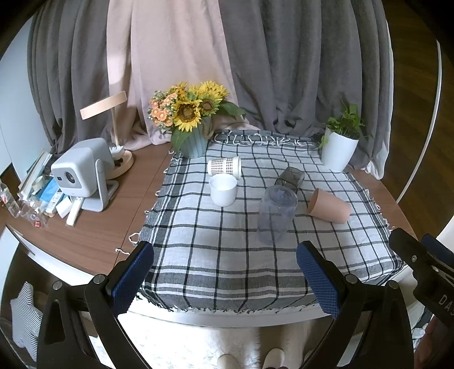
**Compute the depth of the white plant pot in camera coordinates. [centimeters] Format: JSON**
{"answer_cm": 52.8}

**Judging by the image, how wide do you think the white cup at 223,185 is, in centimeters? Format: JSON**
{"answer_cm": 6.4}

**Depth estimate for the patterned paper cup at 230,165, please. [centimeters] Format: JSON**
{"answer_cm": 49.5}

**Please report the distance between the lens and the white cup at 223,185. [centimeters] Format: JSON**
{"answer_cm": 44.8}

